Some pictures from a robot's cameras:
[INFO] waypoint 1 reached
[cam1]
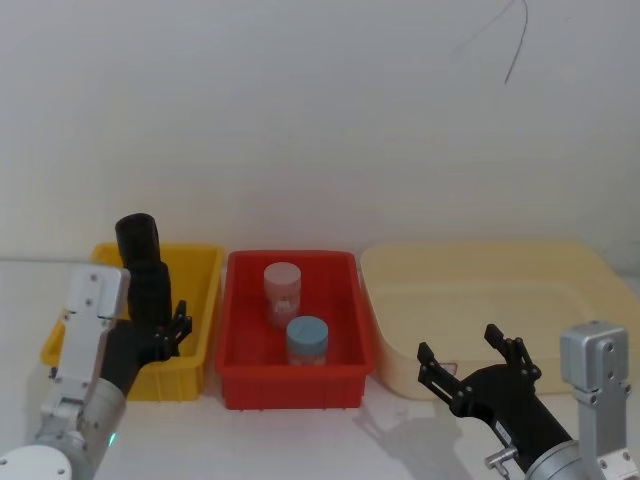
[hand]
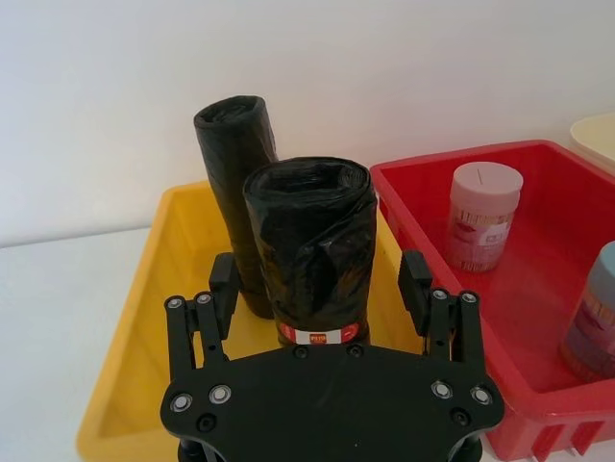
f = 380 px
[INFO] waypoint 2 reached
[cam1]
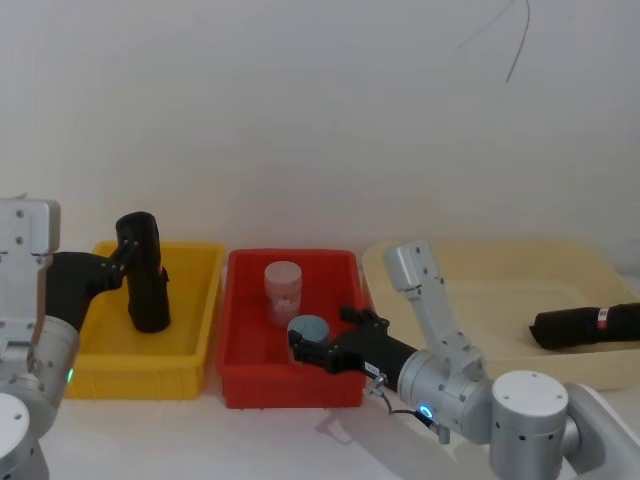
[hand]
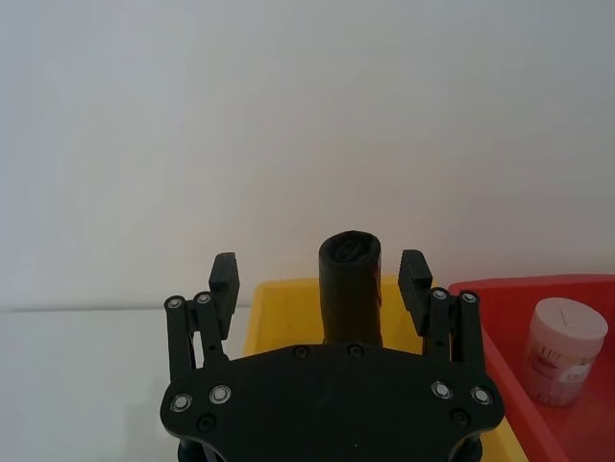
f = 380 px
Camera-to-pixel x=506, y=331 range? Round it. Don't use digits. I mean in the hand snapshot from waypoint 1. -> twenty-nine centimetres
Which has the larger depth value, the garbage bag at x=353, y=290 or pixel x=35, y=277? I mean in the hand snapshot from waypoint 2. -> pixel x=35, y=277
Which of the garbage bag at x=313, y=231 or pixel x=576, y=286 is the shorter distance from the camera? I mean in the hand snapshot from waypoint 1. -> the garbage bag at x=313, y=231
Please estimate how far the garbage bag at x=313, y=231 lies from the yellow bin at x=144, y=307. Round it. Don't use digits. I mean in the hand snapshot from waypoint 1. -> seventeen centimetres
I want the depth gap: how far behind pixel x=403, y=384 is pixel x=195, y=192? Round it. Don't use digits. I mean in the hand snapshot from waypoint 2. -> thirty-two centimetres
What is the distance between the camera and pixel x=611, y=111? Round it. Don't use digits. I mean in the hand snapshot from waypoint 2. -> thirty-seven centimetres
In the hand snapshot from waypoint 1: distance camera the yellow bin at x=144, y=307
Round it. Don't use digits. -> twenty-five centimetres
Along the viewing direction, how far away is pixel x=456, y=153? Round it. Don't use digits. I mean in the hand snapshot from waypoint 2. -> forty centimetres
